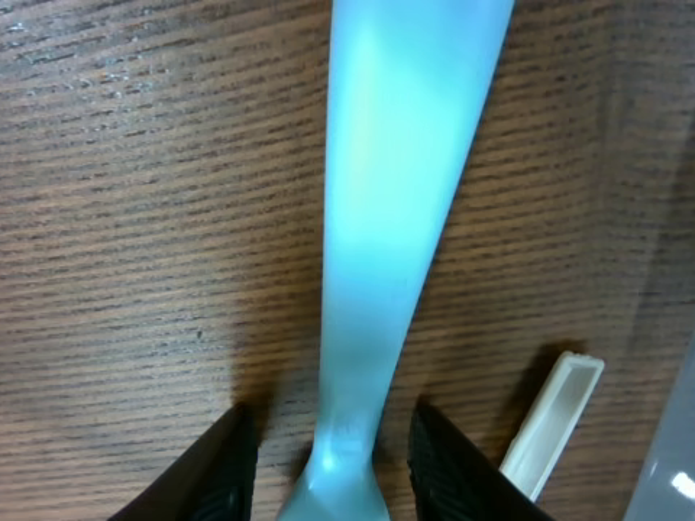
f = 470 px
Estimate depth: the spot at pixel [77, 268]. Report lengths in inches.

3.1 in

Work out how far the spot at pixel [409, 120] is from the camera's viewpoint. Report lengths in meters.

0.065 m

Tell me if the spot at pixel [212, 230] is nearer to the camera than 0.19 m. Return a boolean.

true

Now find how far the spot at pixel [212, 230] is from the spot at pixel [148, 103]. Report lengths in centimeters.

2.1 cm

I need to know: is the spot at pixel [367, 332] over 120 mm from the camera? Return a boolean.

false

